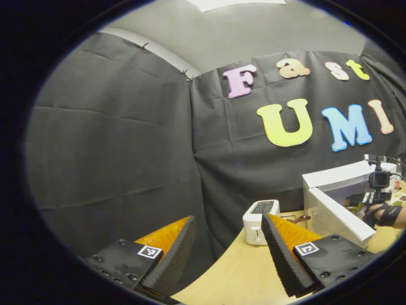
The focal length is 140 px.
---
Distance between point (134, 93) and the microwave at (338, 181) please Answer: 112.4 cm
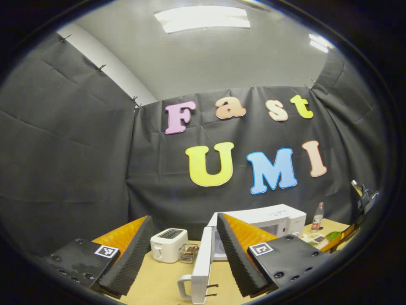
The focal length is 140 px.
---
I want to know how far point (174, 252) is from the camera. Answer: 45.9 cm
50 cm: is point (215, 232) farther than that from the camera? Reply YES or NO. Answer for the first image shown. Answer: YES
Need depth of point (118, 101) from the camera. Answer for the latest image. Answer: 101.0 cm
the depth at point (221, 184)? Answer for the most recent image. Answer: 88.0 cm
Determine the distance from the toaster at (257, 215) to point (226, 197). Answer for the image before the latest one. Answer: 45.6 cm
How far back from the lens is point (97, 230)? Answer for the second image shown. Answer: 51.8 cm
